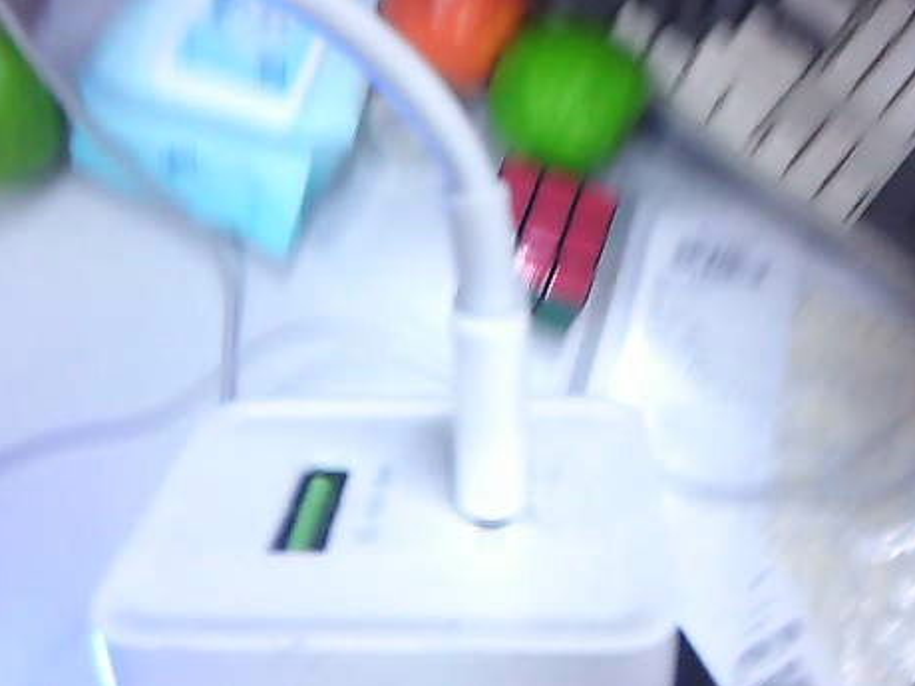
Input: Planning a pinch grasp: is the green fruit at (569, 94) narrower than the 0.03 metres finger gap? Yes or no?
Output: no
